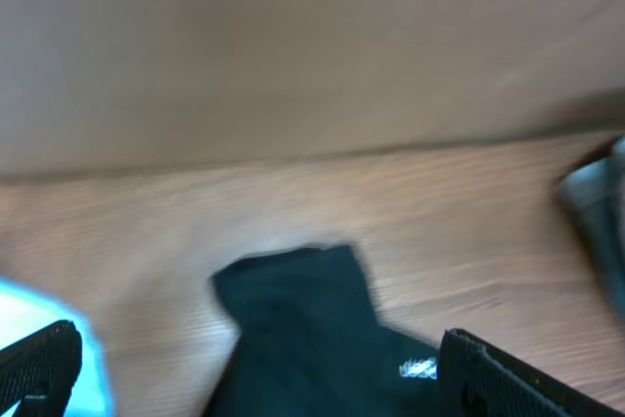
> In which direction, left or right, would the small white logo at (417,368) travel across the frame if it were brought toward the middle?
Left.
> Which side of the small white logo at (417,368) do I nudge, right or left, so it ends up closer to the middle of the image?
Right.
